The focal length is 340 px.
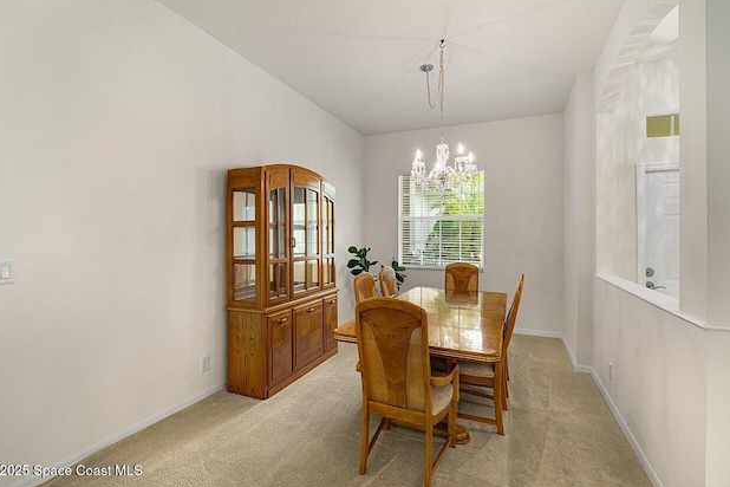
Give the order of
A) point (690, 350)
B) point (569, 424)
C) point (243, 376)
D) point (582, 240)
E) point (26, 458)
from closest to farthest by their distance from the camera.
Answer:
point (690, 350) < point (26, 458) < point (569, 424) < point (243, 376) < point (582, 240)

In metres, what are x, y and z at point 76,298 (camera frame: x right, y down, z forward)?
(-1.70, 0.32, 2.01)

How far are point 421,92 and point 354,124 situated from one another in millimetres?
1432

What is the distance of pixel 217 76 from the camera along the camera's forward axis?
291 cm

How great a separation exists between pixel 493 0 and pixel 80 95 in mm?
2689

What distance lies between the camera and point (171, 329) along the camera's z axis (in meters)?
2.56

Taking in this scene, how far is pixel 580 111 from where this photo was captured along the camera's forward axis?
3505mm

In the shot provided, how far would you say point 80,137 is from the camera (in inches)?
79.2

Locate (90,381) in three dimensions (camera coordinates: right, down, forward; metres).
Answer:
(-1.67, 0.83, 2.08)

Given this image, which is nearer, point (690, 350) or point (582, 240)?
point (690, 350)

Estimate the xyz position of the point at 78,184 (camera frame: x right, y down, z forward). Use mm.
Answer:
(-1686, -345, 2007)

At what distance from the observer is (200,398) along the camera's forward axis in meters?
2.79

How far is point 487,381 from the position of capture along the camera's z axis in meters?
2.29

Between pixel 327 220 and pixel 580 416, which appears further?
pixel 327 220

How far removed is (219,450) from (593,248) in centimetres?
365

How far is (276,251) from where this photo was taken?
3.05 m

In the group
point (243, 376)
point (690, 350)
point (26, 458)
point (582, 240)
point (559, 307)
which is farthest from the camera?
point (559, 307)

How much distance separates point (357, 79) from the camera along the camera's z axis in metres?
3.60

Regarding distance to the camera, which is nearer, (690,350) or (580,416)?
(690,350)

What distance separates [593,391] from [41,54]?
178 inches

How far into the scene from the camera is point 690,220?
1.55 meters

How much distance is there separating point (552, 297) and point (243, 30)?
4695mm

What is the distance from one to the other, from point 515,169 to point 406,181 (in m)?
1.60
